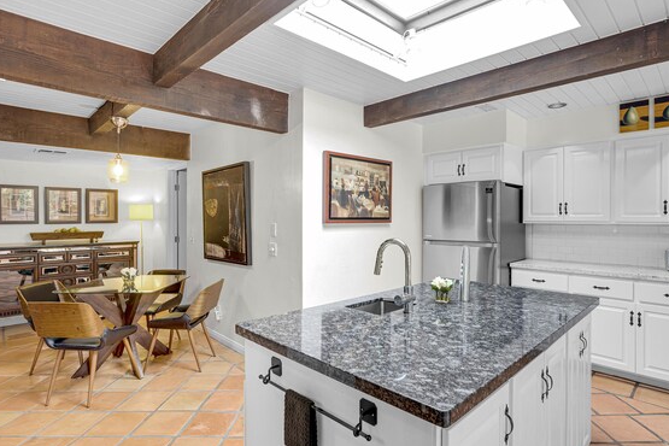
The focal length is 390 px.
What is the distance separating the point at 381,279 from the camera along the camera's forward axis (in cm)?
399

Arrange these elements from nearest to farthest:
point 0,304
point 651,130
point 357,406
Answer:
1. point 357,406
2. point 651,130
3. point 0,304

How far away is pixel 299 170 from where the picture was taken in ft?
10.9

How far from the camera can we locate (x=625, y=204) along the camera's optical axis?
3414mm

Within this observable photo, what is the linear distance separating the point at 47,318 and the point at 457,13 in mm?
3541

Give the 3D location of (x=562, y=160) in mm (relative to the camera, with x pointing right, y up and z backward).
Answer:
(2283, 619, -3786)

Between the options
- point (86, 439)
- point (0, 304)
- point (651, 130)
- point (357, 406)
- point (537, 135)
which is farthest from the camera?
point (0, 304)

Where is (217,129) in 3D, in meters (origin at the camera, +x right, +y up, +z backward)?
(-1.33, 1.06, -4.55)

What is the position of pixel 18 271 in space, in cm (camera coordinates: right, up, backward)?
(-403, -63, -518)

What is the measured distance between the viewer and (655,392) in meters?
2.97

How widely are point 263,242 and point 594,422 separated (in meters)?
3.00

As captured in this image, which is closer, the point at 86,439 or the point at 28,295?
the point at 86,439

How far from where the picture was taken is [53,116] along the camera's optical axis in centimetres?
417

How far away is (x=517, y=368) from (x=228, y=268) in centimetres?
354

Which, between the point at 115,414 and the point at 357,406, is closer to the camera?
the point at 357,406

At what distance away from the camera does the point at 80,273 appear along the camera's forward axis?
5647mm

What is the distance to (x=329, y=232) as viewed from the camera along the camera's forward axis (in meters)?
3.48

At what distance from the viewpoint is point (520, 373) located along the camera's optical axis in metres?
1.36

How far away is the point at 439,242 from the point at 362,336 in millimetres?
2847

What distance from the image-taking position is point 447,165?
167 inches

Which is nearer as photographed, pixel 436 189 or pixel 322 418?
pixel 322 418

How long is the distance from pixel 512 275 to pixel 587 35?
2269mm

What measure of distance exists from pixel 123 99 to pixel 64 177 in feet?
14.5
